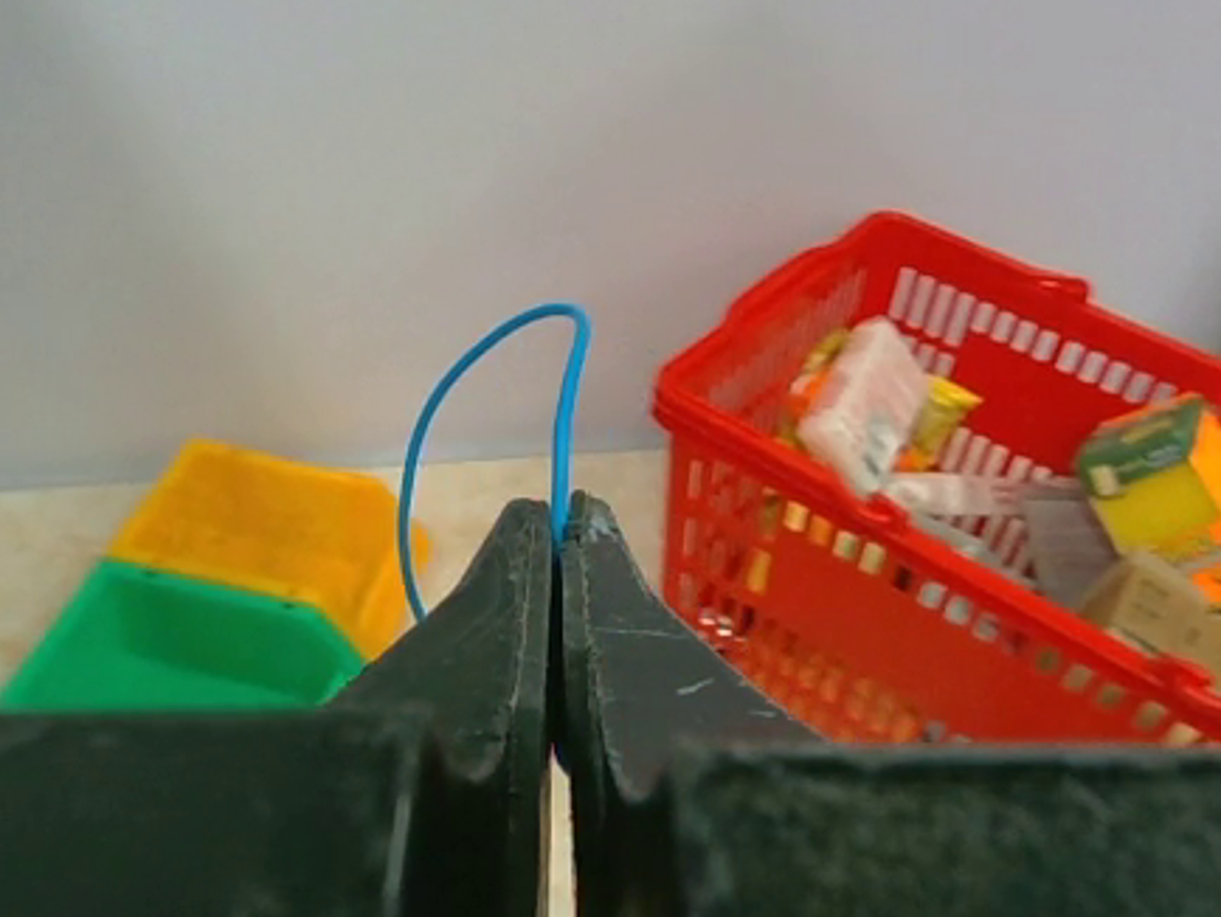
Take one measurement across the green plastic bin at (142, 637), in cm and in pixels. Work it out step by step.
Physical size ~ 16.9 cm
Opposite edges: (46, 635), (344, 635)
Size in the image = 344 - 46 = 298 px
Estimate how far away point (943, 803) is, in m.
0.032
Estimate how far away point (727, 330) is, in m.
0.665
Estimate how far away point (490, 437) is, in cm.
91.6
